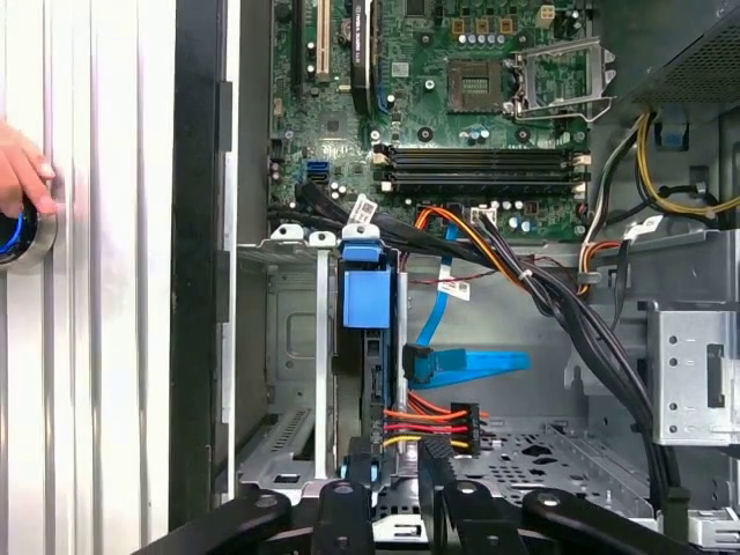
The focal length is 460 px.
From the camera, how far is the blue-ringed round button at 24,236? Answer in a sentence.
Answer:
The depth is 35.9cm.
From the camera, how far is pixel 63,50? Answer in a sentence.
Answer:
The depth is 38.4cm.
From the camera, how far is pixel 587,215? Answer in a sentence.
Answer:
The depth is 34.8cm.
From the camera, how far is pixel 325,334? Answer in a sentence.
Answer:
The depth is 21.6cm.
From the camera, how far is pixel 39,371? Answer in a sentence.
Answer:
The depth is 38.0cm.
